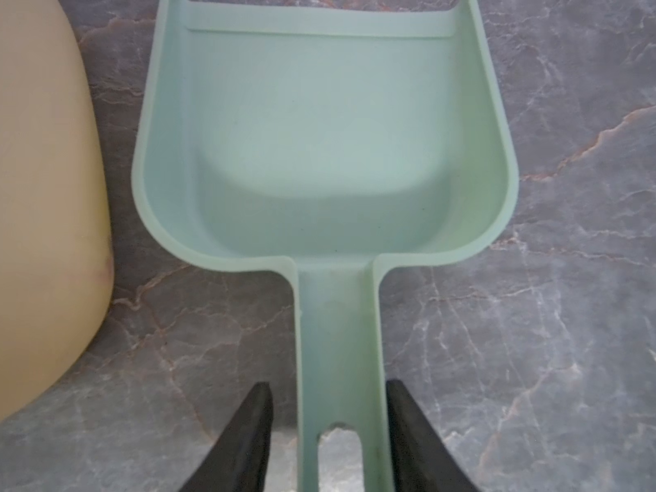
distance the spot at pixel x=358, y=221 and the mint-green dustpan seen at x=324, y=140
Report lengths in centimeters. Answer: 3.9 cm
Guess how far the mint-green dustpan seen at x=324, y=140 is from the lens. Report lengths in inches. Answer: 5.1 in
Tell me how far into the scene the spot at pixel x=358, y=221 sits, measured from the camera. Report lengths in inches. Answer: 4.9 in
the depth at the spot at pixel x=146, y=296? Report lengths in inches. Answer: 4.7 in
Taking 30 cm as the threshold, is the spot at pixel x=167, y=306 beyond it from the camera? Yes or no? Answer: no
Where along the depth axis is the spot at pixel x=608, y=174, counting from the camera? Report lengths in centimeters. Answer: 13.9 cm
